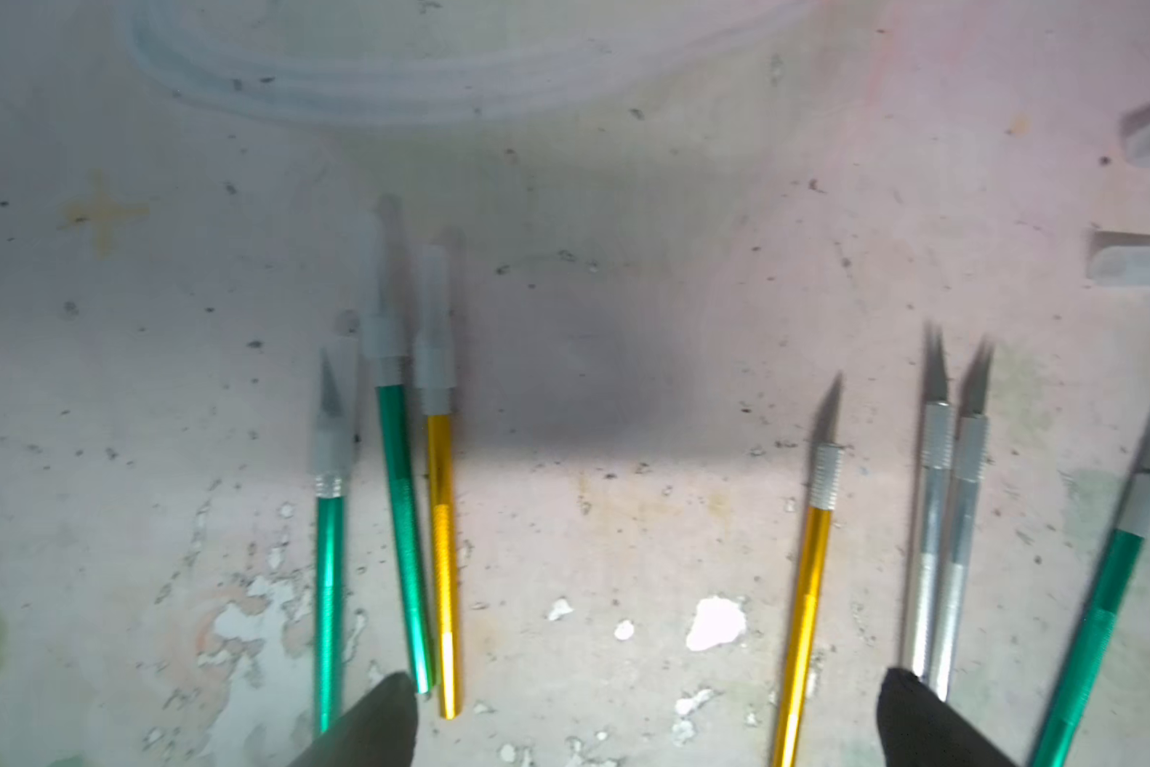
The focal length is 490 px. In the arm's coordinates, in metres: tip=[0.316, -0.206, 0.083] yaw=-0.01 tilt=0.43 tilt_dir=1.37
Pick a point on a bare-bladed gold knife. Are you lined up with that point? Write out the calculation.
Bare-bladed gold knife: pixel (808, 613)
Spot straight below the gripper: (628, 549)
Offset right in the image ≈ 0.060 m
Offset up in the image ≈ -0.021 m
Image right, in the arm's axes = (cos(yaw), sin(yaw)) = (cos(-0.01), sin(-0.01)) = (1.000, -0.010)
Image up, in the arm's axes = (-sin(yaw), cos(yaw)) = (0.010, 1.000)
Move = offset right * image right + offset up * image up = 0.060 * (1.000, -0.010) + (-0.021) * (0.010, 1.000) = (0.060, -0.022) m
New position = tip + move = (0.316, -0.206) + (0.060, -0.022) = (0.376, -0.228) m
Distance to move = sqrt(0.060^2 + (-0.022)^2) = 0.064 m
Lined up (within 0.02 m)? 0.064 >= 0.02, so no
